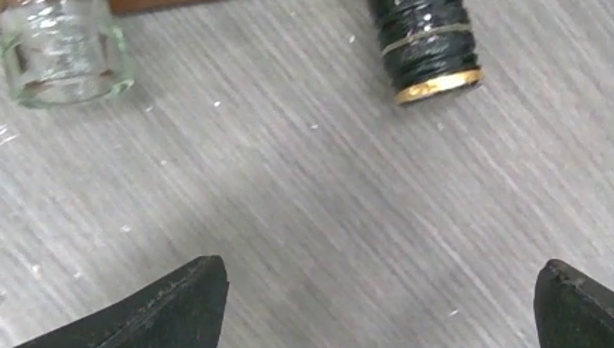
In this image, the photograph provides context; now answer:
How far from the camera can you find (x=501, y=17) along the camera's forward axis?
231mm

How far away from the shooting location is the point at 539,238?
0.216 meters

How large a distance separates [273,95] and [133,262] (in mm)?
70

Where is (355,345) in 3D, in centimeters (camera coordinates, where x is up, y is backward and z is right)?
(-5.7, -19.9, 1.7)

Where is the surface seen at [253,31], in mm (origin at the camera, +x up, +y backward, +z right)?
(48, -215, -17)

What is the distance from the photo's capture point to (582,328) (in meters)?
0.107

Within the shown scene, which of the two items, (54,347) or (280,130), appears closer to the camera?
(54,347)

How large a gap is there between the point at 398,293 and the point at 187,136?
0.087 m

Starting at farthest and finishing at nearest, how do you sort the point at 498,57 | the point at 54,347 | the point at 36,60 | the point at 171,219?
the point at 498,57 → the point at 171,219 → the point at 36,60 → the point at 54,347

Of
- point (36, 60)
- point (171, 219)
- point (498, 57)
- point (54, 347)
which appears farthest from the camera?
point (498, 57)

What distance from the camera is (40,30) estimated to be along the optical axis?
16.4cm

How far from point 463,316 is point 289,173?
7.8cm

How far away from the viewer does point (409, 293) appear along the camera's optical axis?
205mm

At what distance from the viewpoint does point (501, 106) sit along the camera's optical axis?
22.4cm

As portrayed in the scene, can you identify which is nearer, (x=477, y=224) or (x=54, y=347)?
(x=54, y=347)

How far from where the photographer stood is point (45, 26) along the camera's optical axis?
164mm

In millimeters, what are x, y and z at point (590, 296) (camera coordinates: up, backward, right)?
(-23, -108, 53)

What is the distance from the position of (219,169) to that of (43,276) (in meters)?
0.061

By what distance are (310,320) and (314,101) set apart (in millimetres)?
74

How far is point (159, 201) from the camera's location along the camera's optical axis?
7.85 inches

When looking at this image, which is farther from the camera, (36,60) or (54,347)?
(36,60)

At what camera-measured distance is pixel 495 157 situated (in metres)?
0.220

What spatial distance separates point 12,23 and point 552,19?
0.186 m
